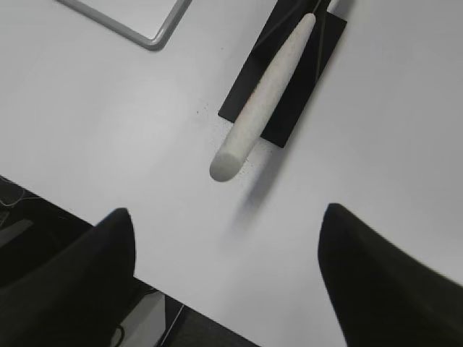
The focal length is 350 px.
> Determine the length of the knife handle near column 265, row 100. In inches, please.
It's about 5.3 inches long.
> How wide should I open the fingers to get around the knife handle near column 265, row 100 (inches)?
That'd be about 0.7 inches.
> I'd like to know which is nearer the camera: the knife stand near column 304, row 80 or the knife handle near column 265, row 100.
It's the knife handle.
